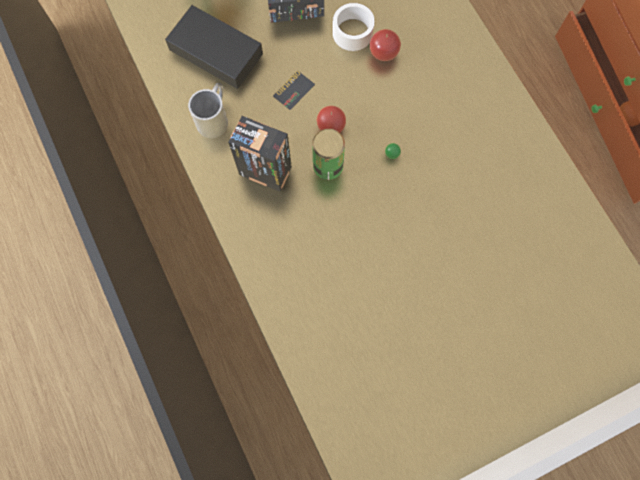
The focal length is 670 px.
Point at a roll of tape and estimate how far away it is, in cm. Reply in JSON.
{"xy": [353, 14], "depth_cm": 154.5}
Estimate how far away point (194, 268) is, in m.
2.12
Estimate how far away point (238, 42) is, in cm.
149.3
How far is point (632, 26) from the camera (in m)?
1.97
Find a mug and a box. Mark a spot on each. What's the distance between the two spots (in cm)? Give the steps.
Mug: pixel (207, 109), depth ≈ 149.0 cm
Box: pixel (214, 46), depth ≈ 149.0 cm
Difference across the image ≈ 14.0 cm
Depth difference = 149.0 - 149.0 = 0.0 cm
Total distance = √(difference across the image² + depth difference²) = √(14.0² + 0.0²) = 14.0 cm
